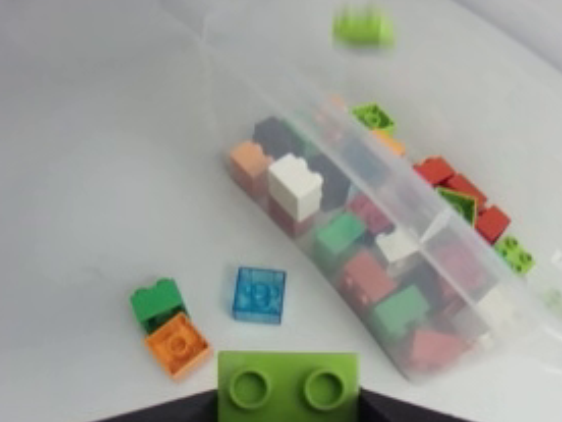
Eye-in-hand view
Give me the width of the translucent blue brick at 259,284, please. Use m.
0.032 m wide.
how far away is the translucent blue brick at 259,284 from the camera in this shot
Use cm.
It's about 30.4 cm away.
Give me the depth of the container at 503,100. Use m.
Maybe 0.276 m.
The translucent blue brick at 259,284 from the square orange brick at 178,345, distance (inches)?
My estimate is 2.6 in.
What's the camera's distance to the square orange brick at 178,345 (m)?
0.292 m.
